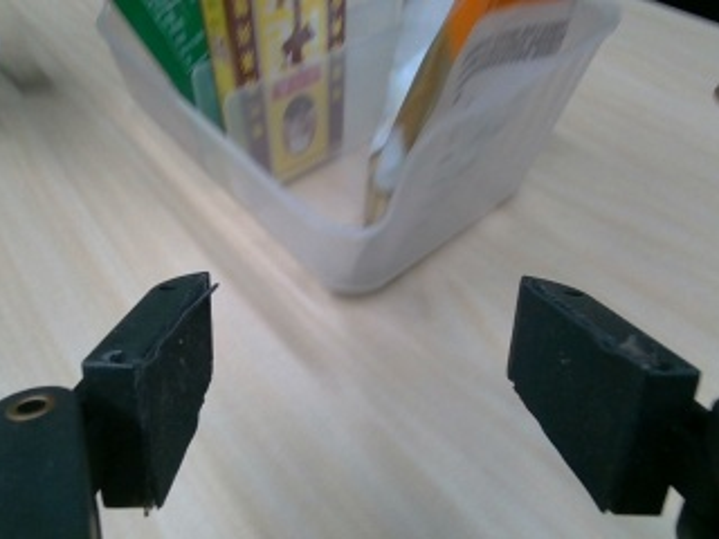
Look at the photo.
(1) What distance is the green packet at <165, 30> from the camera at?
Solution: 20.5 cm
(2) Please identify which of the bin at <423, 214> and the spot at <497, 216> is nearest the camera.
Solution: The bin at <423, 214>
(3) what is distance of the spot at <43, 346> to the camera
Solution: 19.2 cm
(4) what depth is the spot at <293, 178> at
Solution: 25.5 cm
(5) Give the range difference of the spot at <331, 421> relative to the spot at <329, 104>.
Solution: -5.6 cm
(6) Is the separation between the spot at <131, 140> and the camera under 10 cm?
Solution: No
